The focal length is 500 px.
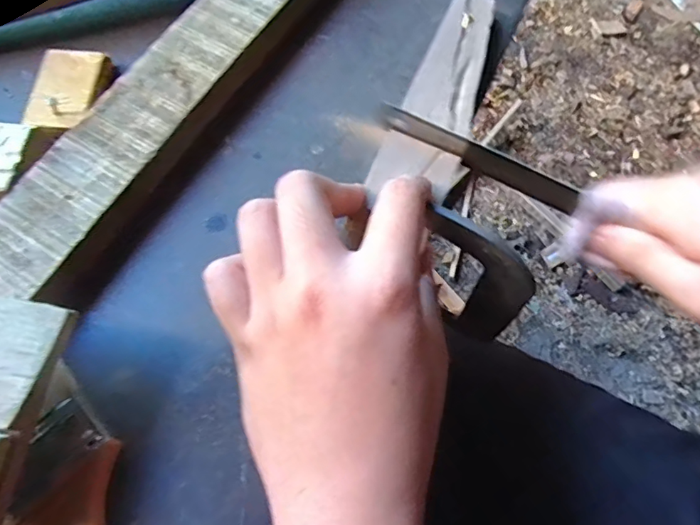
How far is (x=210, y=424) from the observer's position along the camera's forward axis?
219mm

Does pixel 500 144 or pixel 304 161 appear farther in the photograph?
pixel 500 144

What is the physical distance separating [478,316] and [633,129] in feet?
2.140

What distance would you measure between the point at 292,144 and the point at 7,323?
0.509ft

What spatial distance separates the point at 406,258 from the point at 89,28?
26.0 centimetres

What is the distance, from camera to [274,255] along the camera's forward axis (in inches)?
7.69

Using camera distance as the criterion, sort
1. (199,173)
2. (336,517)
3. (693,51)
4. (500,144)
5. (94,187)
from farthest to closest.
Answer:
(693,51) > (500,144) > (199,173) > (94,187) > (336,517)

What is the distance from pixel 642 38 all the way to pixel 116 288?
1551mm

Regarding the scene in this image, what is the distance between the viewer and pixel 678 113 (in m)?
1.247

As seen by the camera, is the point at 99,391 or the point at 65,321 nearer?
the point at 65,321

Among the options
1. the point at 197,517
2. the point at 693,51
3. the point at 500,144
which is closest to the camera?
the point at 197,517

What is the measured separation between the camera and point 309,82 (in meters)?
0.287

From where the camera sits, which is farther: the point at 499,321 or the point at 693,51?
the point at 693,51

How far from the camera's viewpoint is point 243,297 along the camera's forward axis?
20.1cm

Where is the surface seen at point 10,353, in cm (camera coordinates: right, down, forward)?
(-12.3, 3.3, 18.2)

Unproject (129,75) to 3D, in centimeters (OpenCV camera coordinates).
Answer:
(-11.5, -9.8, 26.3)

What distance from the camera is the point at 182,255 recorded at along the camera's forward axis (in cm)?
25.0

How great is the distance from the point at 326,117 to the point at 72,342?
17.0cm

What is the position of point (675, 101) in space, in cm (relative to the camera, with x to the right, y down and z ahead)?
(82.2, -40.7, 126.7)

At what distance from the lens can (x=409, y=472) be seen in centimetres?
17.9

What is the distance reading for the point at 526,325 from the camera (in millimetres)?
1003

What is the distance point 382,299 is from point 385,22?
204mm

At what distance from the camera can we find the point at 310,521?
0.574 ft
